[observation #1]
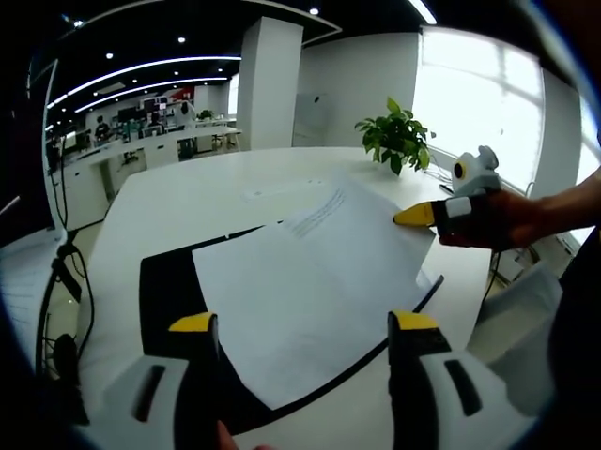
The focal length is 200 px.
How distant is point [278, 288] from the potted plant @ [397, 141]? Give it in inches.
approximately 32.6 inches
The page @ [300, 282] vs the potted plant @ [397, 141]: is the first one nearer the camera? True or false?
true
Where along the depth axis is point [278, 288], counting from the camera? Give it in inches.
approximately 10.7 inches
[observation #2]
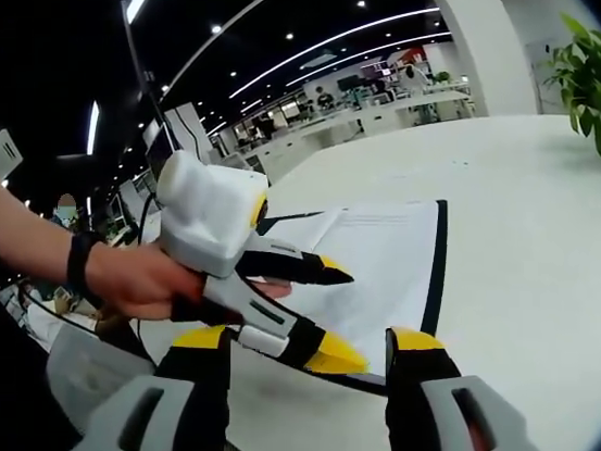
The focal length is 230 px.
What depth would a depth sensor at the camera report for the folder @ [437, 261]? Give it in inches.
approximately 9.4 inches
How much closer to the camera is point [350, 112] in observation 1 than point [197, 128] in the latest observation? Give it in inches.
66.2 inches
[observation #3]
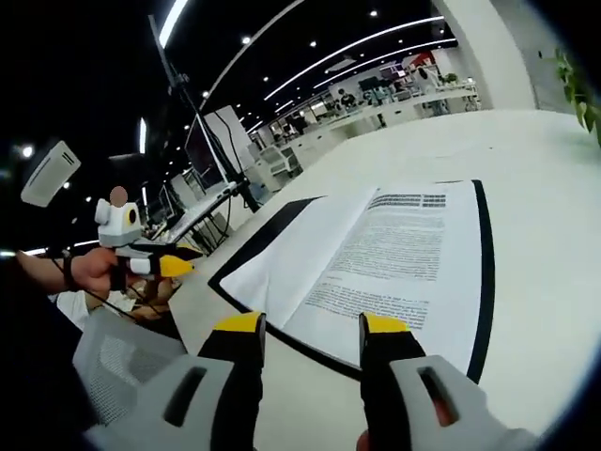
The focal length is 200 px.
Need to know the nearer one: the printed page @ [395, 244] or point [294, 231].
the printed page @ [395, 244]
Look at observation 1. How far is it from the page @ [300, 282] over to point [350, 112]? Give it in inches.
approximately 118.8 inches
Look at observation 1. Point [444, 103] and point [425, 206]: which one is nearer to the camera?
point [425, 206]
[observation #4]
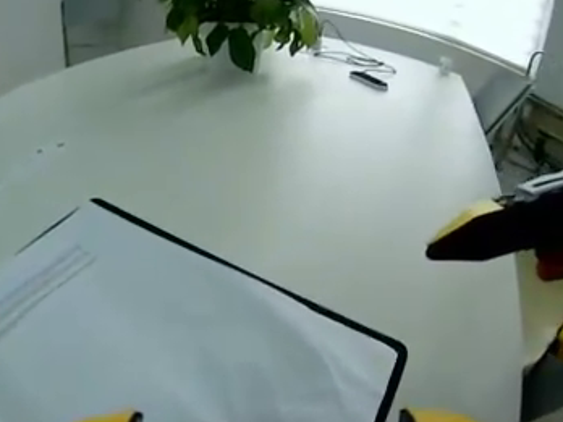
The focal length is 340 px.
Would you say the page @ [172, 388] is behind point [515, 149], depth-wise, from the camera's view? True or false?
false
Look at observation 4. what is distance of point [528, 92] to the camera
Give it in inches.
approximately 62.2 inches
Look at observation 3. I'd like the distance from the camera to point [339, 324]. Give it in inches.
approximately 6.7 inches
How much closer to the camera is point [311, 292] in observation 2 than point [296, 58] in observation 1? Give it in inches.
75.0 inches
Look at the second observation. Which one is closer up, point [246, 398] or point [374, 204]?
point [246, 398]
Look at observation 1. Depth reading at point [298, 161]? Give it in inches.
approximately 36.0 inches
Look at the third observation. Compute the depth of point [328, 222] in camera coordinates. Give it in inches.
approximately 13.9 inches
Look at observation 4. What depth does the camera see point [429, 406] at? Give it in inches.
approximately 7.0 inches
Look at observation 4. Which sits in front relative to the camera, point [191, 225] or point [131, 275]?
point [131, 275]
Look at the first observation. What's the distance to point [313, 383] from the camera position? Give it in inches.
approximately 6.4 inches
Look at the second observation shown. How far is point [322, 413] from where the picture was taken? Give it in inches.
approximately 5.8 inches
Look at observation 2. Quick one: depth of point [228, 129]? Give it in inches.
approximately 201.6 inches
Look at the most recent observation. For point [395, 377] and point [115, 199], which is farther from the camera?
point [115, 199]
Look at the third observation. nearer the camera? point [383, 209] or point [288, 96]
point [383, 209]
